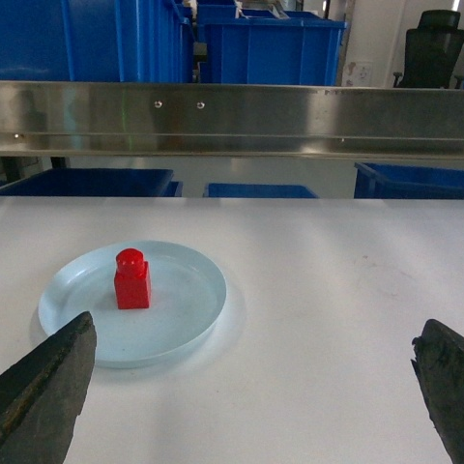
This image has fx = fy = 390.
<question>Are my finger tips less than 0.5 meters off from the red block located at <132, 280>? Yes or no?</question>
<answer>Yes.</answer>
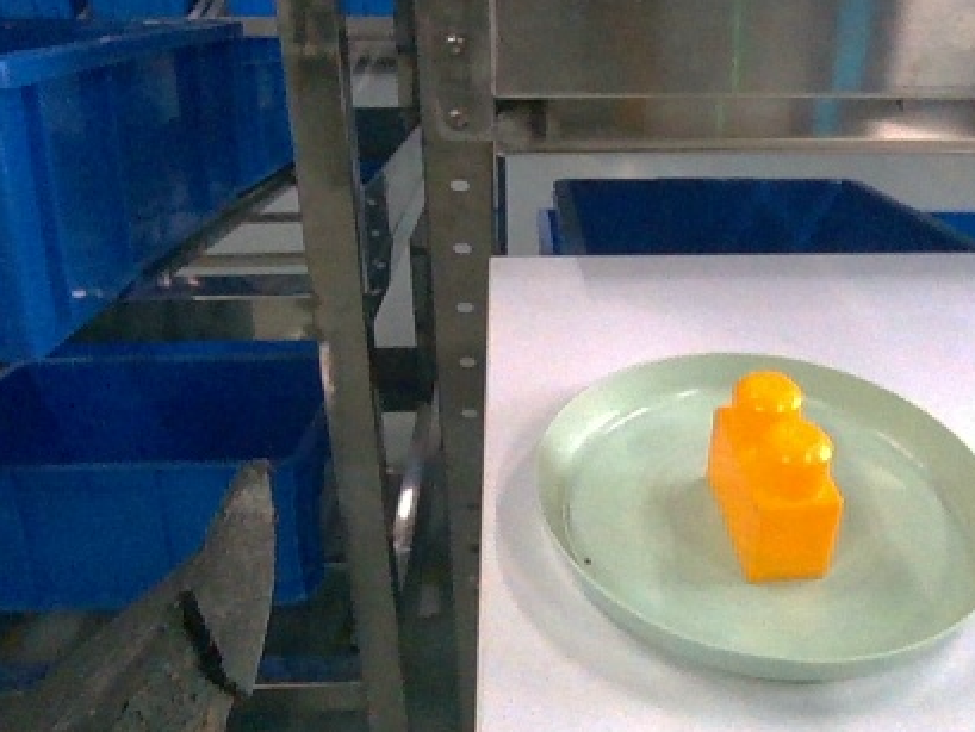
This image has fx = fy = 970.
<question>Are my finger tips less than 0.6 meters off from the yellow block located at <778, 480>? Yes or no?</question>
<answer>Yes.</answer>
